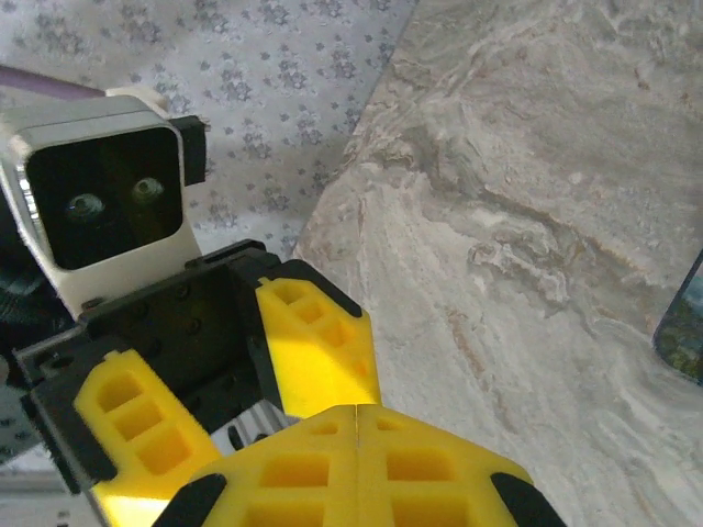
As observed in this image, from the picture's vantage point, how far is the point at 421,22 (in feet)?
1.920

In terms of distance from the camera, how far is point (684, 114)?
0.298 m

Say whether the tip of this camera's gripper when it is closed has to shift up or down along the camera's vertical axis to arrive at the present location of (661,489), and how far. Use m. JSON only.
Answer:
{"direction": "down", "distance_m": 0.094}

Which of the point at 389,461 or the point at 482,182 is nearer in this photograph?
the point at 389,461

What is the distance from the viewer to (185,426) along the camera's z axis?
0.099 metres

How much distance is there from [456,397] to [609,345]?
12.7cm

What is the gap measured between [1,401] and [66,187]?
120 mm

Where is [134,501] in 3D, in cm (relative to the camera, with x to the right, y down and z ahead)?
(-4.4, 4.8, 8.6)

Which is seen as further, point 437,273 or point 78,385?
point 437,273

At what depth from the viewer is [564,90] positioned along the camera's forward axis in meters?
0.379

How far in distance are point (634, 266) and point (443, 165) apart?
0.224 m

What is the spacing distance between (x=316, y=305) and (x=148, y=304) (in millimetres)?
53

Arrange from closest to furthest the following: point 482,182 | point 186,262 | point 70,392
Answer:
1. point 70,392
2. point 186,262
3. point 482,182

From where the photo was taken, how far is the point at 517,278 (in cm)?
35.3

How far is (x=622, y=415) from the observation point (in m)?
0.269

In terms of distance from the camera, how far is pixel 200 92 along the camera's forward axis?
565 millimetres

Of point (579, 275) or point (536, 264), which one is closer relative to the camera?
point (579, 275)

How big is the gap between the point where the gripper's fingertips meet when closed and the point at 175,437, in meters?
0.043

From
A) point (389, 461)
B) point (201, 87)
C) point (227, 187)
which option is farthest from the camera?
point (227, 187)

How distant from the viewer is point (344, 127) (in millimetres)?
684

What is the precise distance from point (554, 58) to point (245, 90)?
0.392 metres

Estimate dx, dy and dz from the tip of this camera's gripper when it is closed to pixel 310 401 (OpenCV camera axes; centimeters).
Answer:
(-1.5, 0.9, 4.4)

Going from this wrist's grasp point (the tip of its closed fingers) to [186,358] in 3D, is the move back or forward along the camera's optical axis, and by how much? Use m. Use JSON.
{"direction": "forward", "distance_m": 0.059}

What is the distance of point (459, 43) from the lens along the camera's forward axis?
20.05 inches

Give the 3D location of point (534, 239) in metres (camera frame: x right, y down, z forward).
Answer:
(0.149, -0.019, 0.354)

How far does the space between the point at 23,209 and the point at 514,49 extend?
46.2 cm

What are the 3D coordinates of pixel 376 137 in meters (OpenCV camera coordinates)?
(0.030, -0.168, 0.576)
